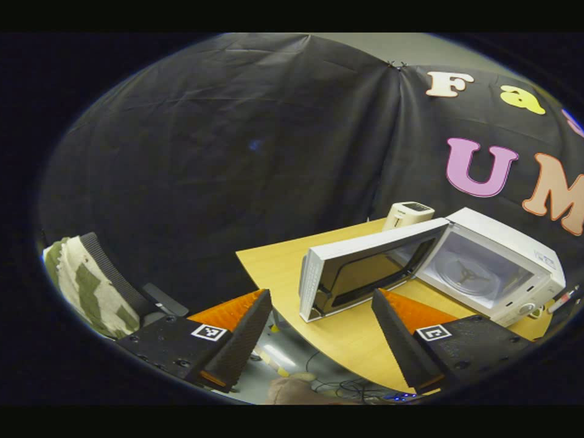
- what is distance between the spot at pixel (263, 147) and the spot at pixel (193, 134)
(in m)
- 0.245 m.
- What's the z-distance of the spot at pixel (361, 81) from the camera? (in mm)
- 604 mm.
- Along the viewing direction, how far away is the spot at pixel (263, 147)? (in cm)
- 61.5 cm.
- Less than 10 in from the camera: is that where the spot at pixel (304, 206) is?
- No.
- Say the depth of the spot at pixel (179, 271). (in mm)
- 677 mm.
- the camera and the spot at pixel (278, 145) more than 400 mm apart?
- Yes.
